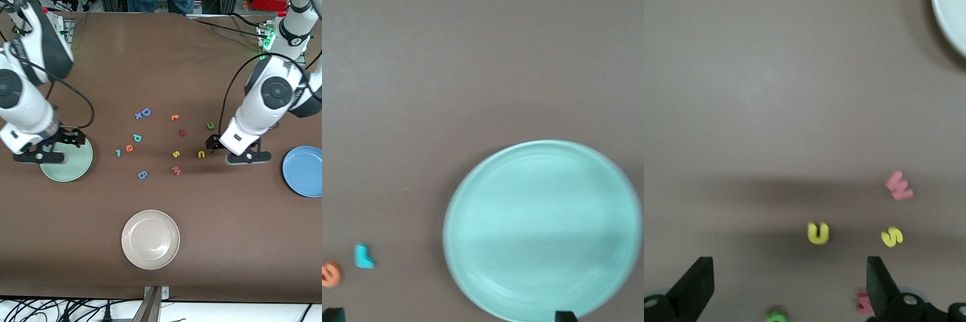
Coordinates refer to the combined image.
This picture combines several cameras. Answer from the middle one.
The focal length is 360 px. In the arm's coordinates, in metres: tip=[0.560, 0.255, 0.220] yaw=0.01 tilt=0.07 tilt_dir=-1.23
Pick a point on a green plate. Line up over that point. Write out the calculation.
Green plate: at (542, 231)
Going straight down, the gripper lands at: (460, 211)
Offset right in the image ≈ 0.087 m
Offset up in the image ≈ -0.028 m
Image right, in the arm's axes = (cos(yaw), sin(yaw)) = (cos(0.01), sin(0.01)) = (1.000, 0.010)
Image up, in the arm's axes = (-sin(yaw), cos(yaw)) = (-0.010, 1.000)
Move = offset right * image right + offset up * image up = 0.087 * (1.000, 0.010) + (-0.028) * (-0.010, 1.000) = (0.087, -0.027) m
Target = tip + move = (0.560, 0.255) + (0.087, -0.027) = (0.647, 0.228) m
Length of the move = sqrt(0.087^2 + (-0.027)^2) = 0.091 m
Lined up before moving (within 0.02 m)? 0.091 >= 0.02, so no
